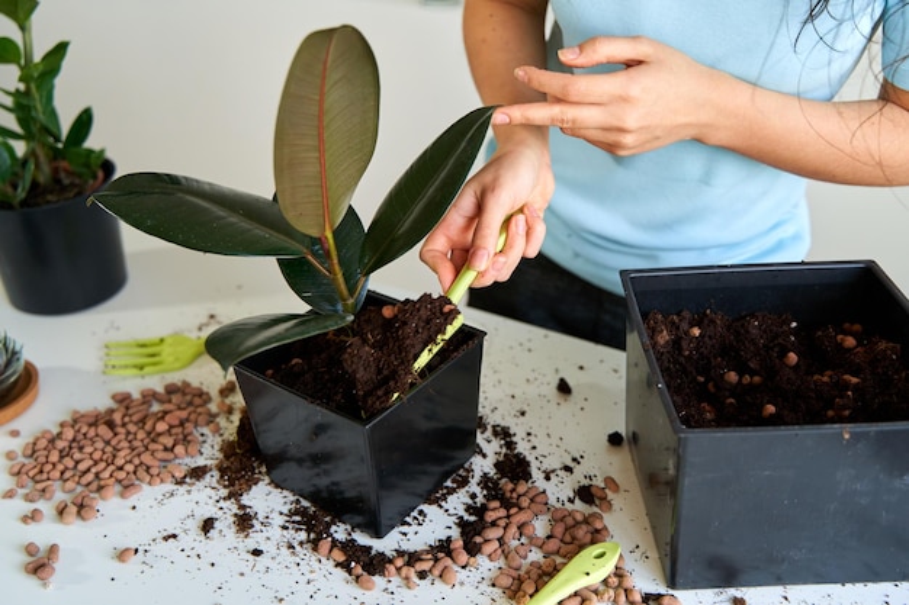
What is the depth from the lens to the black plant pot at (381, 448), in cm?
92.7
